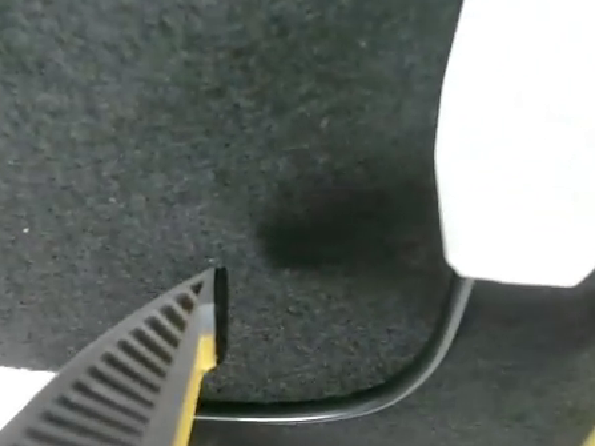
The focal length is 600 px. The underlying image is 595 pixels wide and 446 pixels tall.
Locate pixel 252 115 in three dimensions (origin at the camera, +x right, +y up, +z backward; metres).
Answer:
(-0.008, 0.019, -0.105)

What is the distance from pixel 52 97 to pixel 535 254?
8.5 centimetres

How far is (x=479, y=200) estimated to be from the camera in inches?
3.08

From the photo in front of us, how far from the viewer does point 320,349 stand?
0.154m

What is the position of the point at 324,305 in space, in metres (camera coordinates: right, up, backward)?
(0.006, -0.019, -0.141)

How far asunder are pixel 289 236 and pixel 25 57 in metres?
0.061

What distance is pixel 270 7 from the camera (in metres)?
0.090

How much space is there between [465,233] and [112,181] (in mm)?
72

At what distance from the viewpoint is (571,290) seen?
0.125 meters

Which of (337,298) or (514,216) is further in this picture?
(337,298)

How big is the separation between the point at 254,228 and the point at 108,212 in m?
0.032

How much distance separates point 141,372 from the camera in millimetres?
93

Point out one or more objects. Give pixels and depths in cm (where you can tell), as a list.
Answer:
- curved black cord (374, 394)
- white block (561, 83): 6.7 cm

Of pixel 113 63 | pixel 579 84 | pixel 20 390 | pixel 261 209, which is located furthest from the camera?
pixel 20 390

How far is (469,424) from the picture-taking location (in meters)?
0.167

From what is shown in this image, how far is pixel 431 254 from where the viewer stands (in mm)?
124

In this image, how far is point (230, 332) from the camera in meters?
0.155

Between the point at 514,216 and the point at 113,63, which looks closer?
the point at 514,216
